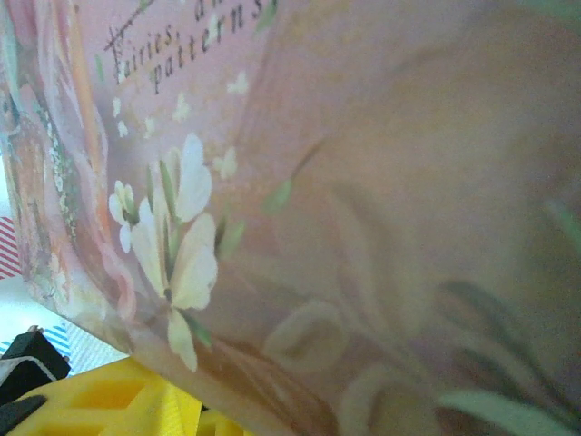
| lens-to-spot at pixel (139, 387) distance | 6.8cm |
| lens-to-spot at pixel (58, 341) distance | 53.4cm |
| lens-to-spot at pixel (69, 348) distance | 49.6cm |
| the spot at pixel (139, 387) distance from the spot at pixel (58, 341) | 58.3cm |
